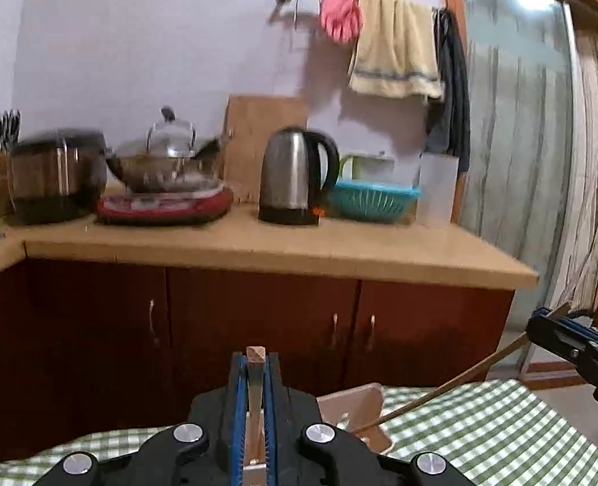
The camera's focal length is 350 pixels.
Query: Identify whichever of pixel (x=257, y=160) and pixel (x=154, y=328) lies farther from the camera.
Result: pixel (x=257, y=160)
Query: Is it more than 50 centimetres from the camera to pixel (x=106, y=113)? (yes/no)
Result: yes
Query: what is distance of pixel (x=351, y=46) to the camera
Result: 105.3 centimetres
Query: Depth-wise, pixel (x=175, y=251) or pixel (x=370, y=21): which comes first?
Result: pixel (x=175, y=251)
Query: What's the z-distance of pixel (x=169, y=95) from the camera?
Result: 107.7 centimetres
Query: Distance from pixel (x=257, y=160) to pixel (x=175, y=251)?
Result: 55.9 centimetres
